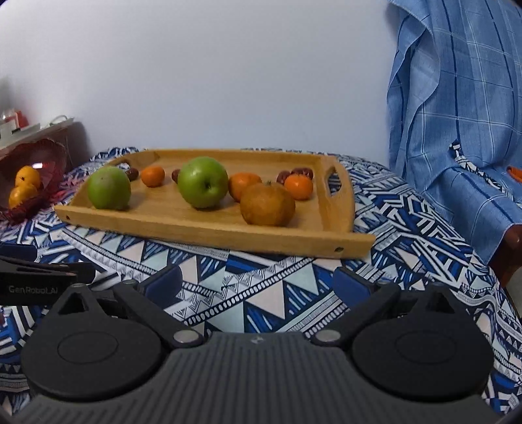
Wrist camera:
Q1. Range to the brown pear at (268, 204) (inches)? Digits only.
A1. 8.3

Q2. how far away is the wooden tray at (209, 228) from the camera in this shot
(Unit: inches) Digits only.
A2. 8.2

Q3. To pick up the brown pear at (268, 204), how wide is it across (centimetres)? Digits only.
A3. 5.2

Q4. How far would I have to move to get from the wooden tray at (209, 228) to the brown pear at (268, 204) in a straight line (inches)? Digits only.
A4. 2.2

